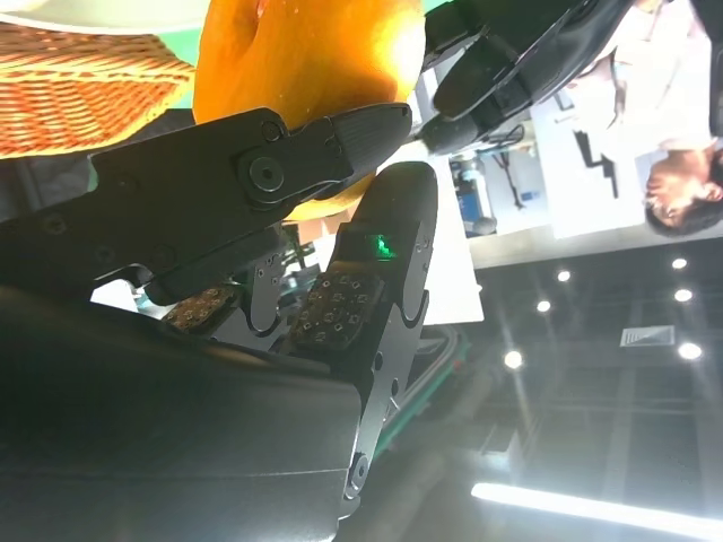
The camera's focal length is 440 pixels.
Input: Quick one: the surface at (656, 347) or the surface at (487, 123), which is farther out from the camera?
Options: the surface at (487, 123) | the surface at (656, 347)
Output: the surface at (656, 347)
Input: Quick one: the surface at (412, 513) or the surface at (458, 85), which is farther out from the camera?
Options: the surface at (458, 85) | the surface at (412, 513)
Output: the surface at (412, 513)
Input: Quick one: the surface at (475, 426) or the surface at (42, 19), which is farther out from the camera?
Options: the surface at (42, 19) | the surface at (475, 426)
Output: the surface at (475, 426)
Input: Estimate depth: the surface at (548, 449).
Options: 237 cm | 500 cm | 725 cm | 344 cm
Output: 344 cm
